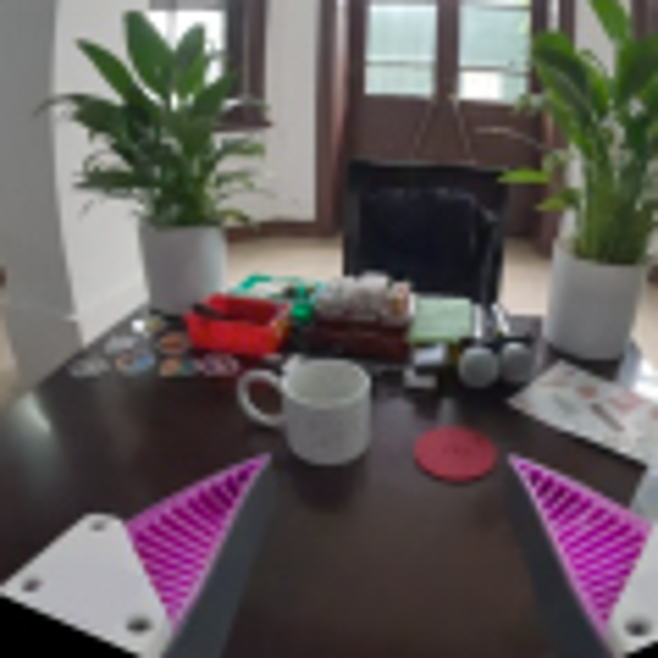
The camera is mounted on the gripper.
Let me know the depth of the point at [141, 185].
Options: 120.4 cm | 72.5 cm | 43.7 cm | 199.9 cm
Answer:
72.5 cm
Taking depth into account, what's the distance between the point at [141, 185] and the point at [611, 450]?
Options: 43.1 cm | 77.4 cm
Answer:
77.4 cm
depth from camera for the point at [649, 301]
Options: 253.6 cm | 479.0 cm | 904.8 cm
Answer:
253.6 cm
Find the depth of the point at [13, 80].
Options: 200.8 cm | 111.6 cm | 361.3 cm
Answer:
111.6 cm
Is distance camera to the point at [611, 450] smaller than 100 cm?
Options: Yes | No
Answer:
Yes
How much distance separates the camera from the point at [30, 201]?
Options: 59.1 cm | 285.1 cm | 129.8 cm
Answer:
129.8 cm
